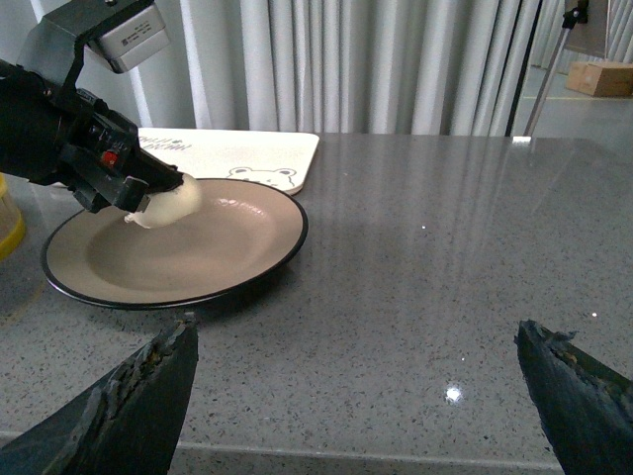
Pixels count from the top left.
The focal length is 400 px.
Seen from the wrist camera, the taupe plate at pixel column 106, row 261 is offset from the fingertips by 19 centimeters to the left.
The taupe plate sits 34 centimeters from the camera.
